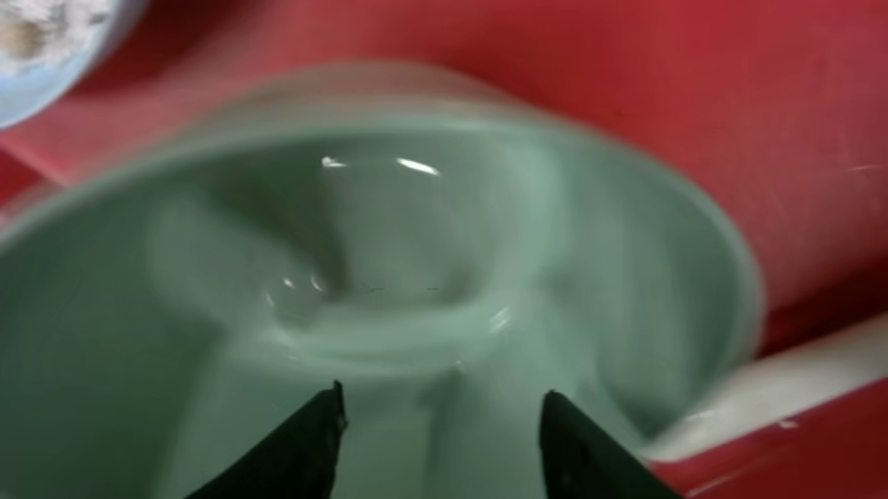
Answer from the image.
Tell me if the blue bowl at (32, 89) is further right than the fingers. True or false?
False.
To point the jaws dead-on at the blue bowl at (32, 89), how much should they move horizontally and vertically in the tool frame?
10.9 centimeters left, 6.0 centimeters up.
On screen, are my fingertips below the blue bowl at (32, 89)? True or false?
True.
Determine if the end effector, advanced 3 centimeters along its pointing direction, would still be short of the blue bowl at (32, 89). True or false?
True.
